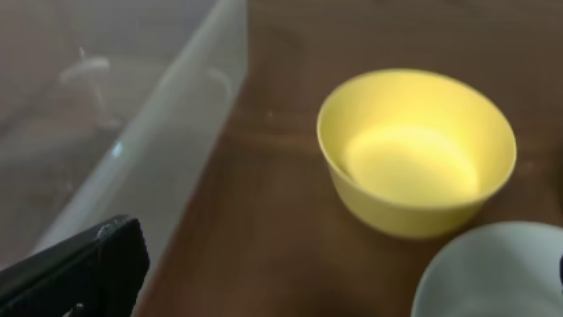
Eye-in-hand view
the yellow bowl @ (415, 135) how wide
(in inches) 4.6 inches
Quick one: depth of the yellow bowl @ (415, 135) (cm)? 32.2 centimeters
